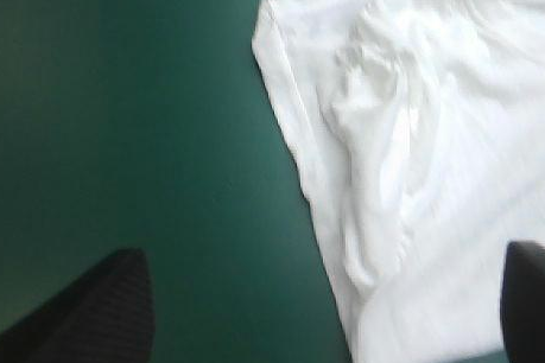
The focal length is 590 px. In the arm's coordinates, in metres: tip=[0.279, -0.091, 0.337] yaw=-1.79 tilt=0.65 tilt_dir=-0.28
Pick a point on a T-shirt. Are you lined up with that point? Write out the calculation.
T-shirt: at (505, 114)
Spot straight below the gripper: (308, 300)
Gap right in the picture: about 0.136 m
Gap up in the picture: about 0.119 m
Picture right, in the arm's axes = (cos(yaw), sin(yaw)) = (cos(-1.79), sin(-1.79)) = (-0.217, -0.976)
Picture up, in the arm's axes = (-sin(yaw), cos(yaw)) = (0.976, -0.217)
Move = gap right * picture right + gap up * picture up = 0.136 * (-0.217, -0.976) + 0.119 * (0.976, -0.217) = (0.087, -0.159) m
New position = tip + move = (0.279, -0.091) + (0.087, -0.159) = (0.366, -0.250) m
Distance to move = sqrt(0.087^2 + (-0.159)^2) = 0.181 m
Lined up (within 0.02 m)? 0.181 >= 0.02, so no
